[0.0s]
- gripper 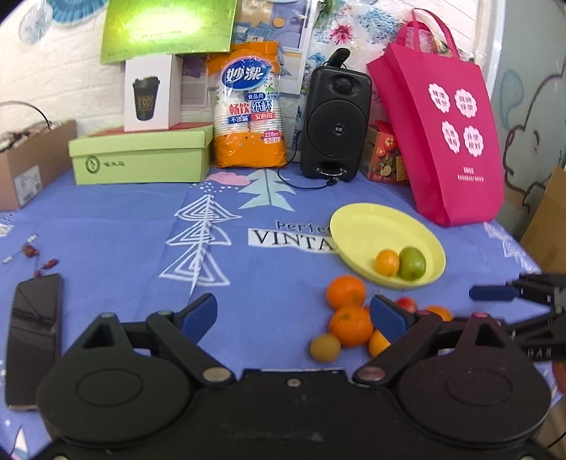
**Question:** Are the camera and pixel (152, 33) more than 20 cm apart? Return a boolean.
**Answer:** true

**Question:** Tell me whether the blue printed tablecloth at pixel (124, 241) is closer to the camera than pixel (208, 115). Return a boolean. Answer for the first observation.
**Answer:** true

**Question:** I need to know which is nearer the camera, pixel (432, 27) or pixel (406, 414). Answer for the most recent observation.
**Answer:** pixel (406, 414)

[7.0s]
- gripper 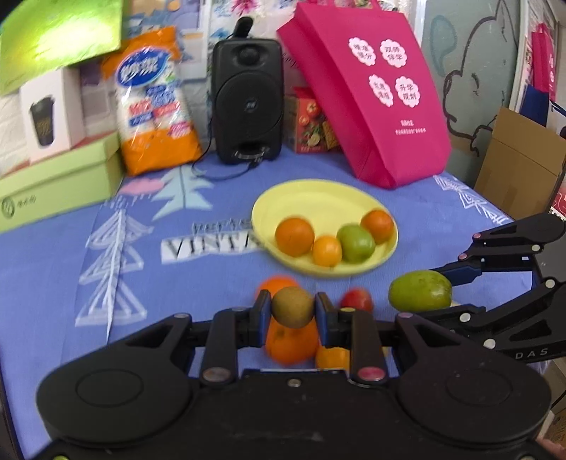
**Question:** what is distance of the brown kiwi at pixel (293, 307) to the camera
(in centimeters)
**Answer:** 13.8 cm

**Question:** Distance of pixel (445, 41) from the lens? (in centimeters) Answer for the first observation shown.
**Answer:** 46.9 cm

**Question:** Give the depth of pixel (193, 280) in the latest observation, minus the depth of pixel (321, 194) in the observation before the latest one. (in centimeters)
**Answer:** -23.2 cm

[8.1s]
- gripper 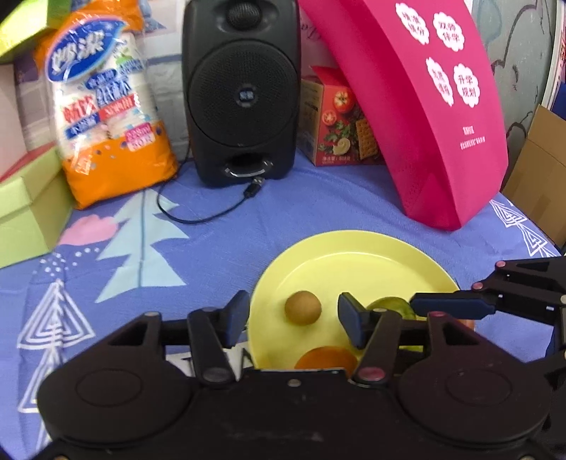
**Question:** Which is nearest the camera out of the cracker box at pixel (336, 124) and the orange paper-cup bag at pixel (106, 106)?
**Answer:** the orange paper-cup bag

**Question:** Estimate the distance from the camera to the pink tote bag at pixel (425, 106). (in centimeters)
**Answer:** 22.4 cm

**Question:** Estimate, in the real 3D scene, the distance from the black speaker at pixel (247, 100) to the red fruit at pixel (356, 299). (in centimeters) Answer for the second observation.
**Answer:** 35.9 cm

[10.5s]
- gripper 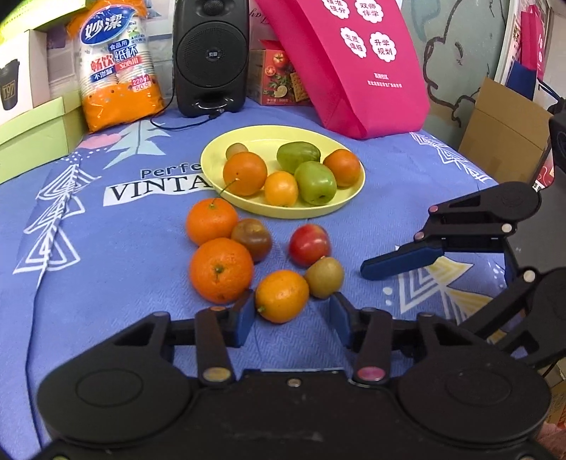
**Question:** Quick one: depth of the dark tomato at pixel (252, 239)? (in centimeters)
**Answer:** 18.2 cm

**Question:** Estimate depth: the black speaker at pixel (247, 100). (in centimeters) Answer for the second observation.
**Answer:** 40.0 cm

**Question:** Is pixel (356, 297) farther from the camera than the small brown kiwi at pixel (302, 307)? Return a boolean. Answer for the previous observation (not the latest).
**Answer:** true

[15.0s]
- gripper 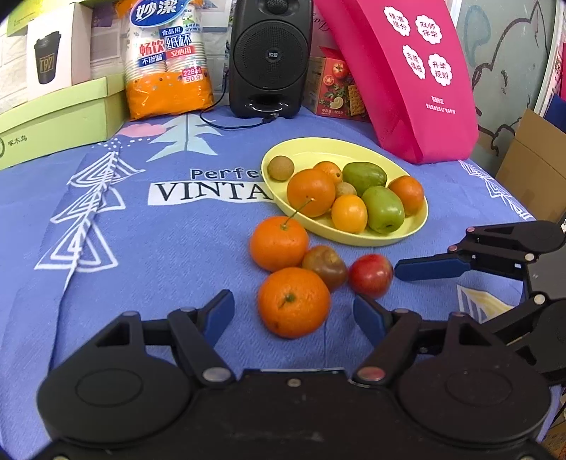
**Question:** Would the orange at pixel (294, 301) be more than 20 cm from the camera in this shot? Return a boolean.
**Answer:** false

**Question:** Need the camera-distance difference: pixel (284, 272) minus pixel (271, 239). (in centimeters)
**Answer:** -2.4 cm

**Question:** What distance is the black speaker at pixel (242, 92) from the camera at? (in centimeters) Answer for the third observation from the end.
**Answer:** 23.8 cm

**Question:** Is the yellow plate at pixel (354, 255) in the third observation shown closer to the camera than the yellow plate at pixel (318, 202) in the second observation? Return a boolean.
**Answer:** true

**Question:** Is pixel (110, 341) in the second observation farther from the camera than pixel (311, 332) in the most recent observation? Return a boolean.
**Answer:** true

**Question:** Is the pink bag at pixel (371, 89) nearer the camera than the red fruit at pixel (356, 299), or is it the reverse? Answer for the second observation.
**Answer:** the red fruit

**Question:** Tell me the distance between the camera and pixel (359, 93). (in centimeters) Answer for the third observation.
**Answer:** 27.5 cm

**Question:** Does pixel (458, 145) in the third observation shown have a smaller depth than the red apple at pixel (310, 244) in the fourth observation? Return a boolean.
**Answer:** false

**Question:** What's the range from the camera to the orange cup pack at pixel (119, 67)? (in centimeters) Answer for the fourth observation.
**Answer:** 30.1 cm

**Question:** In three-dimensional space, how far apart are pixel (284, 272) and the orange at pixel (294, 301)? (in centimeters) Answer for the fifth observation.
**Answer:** 2.0 cm

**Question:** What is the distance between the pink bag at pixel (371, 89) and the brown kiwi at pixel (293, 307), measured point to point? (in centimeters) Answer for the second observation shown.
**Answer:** 44.8 cm

